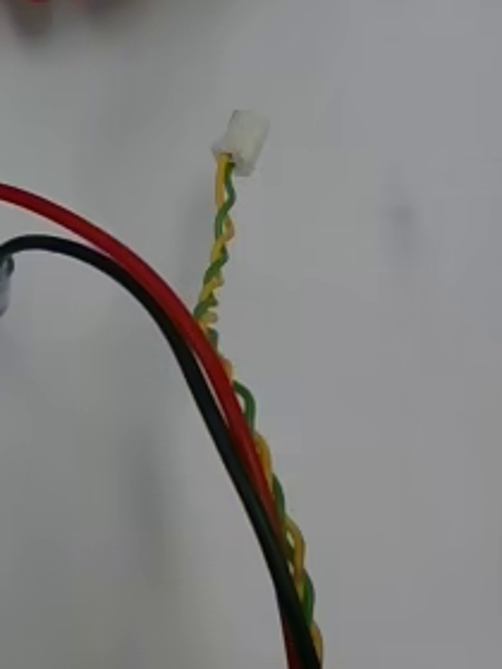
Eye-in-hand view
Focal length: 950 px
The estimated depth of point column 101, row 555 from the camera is 180 mm.
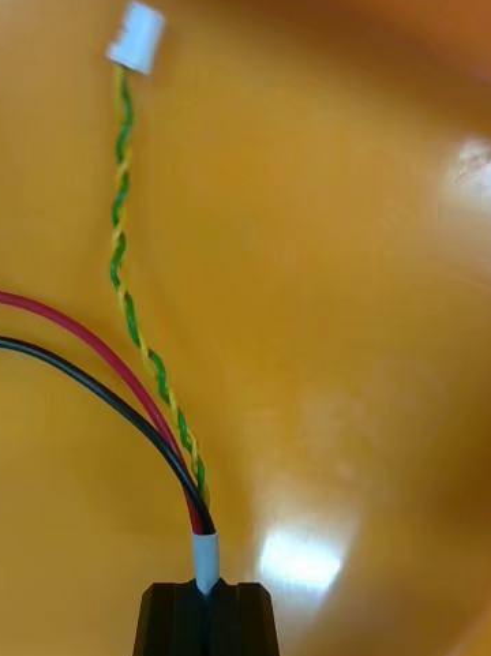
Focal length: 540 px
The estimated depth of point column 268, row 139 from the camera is 87 mm.
